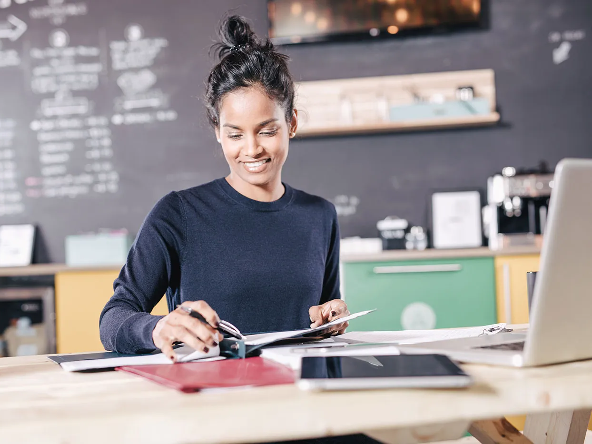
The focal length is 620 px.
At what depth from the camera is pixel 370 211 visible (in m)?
3.56

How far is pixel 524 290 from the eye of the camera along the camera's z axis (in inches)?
111

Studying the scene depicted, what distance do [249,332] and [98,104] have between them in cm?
262

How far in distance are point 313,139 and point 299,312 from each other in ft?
7.09

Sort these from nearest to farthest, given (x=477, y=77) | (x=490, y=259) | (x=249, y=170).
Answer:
(x=249, y=170) → (x=490, y=259) → (x=477, y=77)

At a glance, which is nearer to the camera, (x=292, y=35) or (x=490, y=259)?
(x=490, y=259)

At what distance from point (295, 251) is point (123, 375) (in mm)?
790

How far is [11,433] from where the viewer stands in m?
0.57

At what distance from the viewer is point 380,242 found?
10.6 ft

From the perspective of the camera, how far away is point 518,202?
10.4 ft

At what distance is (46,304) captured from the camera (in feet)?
10.2

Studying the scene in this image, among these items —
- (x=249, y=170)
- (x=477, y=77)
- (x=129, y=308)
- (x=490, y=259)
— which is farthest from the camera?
(x=477, y=77)

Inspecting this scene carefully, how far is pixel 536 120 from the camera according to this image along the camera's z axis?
3.49m

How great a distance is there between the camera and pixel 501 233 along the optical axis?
10.4ft

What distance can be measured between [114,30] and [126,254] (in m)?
1.39

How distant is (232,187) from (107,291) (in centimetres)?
174

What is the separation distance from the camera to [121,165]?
3664 millimetres

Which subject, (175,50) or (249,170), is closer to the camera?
(249,170)

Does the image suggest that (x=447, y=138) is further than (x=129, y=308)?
Yes

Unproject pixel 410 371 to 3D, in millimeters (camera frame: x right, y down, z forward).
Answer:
(121, 158, 655)

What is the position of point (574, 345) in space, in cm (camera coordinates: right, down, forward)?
(34, 15, 77)

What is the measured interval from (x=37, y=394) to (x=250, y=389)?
25 centimetres

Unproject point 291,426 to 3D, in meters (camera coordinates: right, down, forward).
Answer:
(0.00, 0.19, 0.58)
